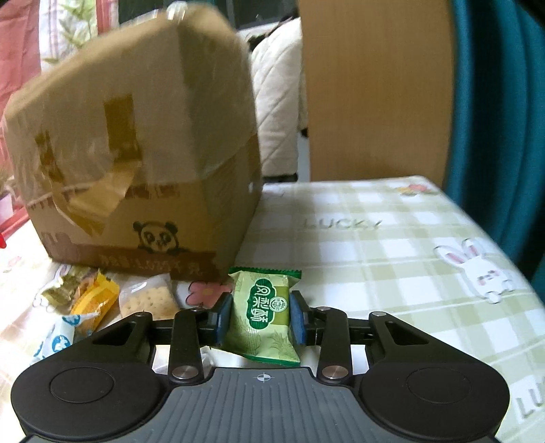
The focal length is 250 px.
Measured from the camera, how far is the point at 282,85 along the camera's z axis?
63.8 cm

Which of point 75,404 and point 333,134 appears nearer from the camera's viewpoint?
point 75,404

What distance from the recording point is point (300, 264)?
25.2 centimetres

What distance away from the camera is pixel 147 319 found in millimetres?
84

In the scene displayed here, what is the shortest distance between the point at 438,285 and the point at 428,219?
13.1 cm

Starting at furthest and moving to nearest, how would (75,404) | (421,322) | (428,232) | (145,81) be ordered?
1. (428,232)
2. (421,322)
3. (145,81)
4. (75,404)

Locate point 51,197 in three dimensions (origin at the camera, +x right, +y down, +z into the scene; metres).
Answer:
(-0.248, -0.049, 0.222)

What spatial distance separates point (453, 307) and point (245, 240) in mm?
235

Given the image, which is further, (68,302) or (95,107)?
(68,302)

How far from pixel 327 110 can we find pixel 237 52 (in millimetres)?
329

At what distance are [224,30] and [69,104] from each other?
15.9 cm

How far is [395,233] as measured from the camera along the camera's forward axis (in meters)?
0.28

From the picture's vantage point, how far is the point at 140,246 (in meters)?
0.23

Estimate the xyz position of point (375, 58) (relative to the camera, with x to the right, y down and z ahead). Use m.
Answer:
(0.226, -0.361, 0.377)

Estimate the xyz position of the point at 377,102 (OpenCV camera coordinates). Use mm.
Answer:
(235, -280, 429)

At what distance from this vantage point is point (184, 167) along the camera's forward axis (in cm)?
17.6

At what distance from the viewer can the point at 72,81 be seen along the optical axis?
0.14m

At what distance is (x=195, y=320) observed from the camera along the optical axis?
0.09 meters

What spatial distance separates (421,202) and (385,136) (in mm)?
200

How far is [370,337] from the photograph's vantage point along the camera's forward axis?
3.27 inches

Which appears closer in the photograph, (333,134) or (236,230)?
(236,230)

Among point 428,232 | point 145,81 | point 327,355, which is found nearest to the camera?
point 327,355

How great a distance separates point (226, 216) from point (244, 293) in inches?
4.74
